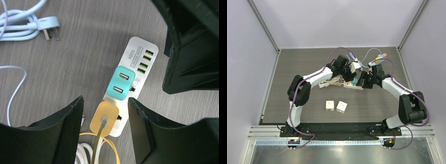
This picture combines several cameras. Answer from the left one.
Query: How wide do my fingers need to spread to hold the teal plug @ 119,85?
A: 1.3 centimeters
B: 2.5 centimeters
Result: B
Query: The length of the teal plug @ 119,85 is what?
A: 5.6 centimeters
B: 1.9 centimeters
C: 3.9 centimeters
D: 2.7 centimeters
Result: C
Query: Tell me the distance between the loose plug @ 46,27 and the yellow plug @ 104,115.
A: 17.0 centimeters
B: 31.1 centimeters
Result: A
